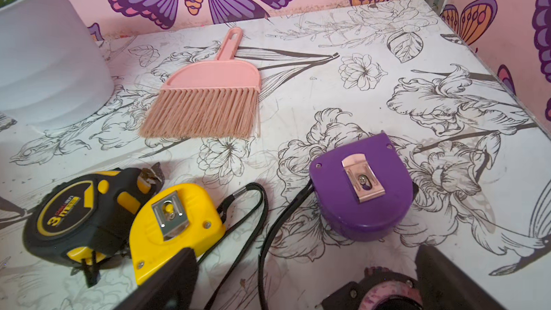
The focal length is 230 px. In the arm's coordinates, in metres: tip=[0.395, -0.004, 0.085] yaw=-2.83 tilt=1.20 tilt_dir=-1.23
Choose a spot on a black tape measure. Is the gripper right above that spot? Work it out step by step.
Black tape measure: at (76, 229)
Where the gripper would land: (315, 294)
Offset right in the picture ≈ -0.157 m
Offset up in the picture ≈ 0.028 m
Picture right, in the arm's axes = (cos(yaw), sin(yaw)) = (cos(-2.83), sin(-2.83)) = (-0.952, -0.307)
Picture up, in the arm's axes = (-sin(yaw), cos(yaw)) = (0.307, -0.952)
Move = offset right × picture right + offset up × picture up = -0.157 × (-0.952, -0.307) + 0.028 × (0.307, -0.952) = (0.158, 0.022) m
Target = tip + move = (0.395, -0.004) + (0.158, 0.022) = (0.553, 0.018) m
Length of the move = √(0.158² + 0.022²) = 0.160 m
Lined up (within 0.02 m)? 0.160 ≥ 0.02, so no
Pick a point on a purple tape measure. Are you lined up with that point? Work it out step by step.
Purple tape measure: at (361, 178)
Where the gripper would land: (315, 294)
Offset right in the picture ≈ 0.035 m
Offset up in the picture ≈ 0.059 m
Picture right, in the arm's axes = (cos(yaw), sin(yaw)) = (cos(-2.83), sin(-2.83)) = (-0.952, -0.307)
Picture up, in the arm's axes = (-sin(yaw), cos(yaw)) = (0.307, -0.952)
Move = offset right × picture right + offset up × picture up = 0.035 × (-0.952, -0.307) + 0.059 × (0.307, -0.952) = (-0.015, -0.067) m
Target = tip + move = (0.395, -0.004) + (-0.015, -0.067) = (0.380, -0.071) m
Length of the move = √((-0.015)² + (-0.067)²) = 0.069 m
Lined up (within 0.02 m)? 0.069 ≥ 0.02, so no
